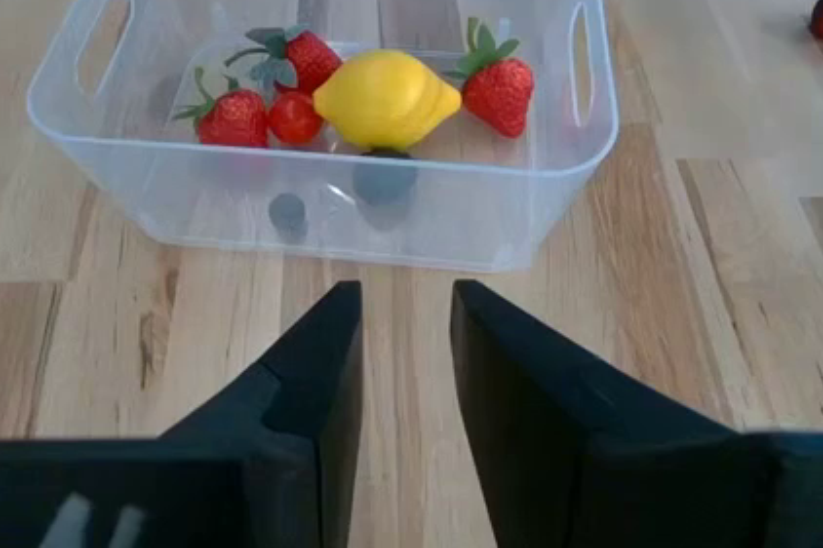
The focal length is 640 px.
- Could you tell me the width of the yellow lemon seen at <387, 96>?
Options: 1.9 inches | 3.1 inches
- 1.9 inches
